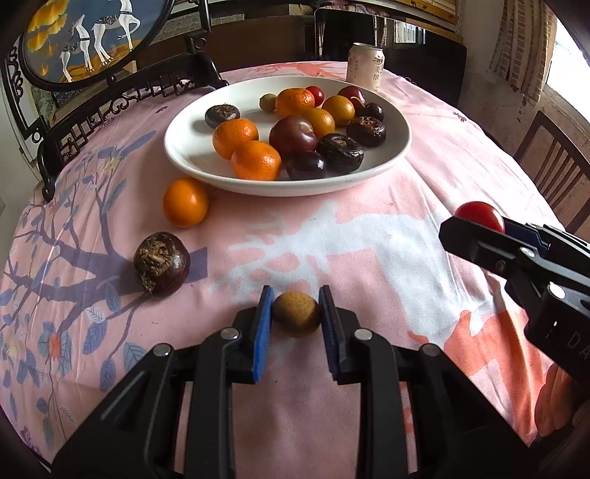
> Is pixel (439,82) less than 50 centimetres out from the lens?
no
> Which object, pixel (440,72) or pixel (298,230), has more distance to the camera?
pixel (440,72)
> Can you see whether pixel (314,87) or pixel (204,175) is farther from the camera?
pixel (314,87)
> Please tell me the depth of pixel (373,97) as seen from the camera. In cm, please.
roughly 24.1 centimetres
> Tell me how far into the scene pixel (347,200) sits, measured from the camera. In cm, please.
roughly 17.3 centimetres
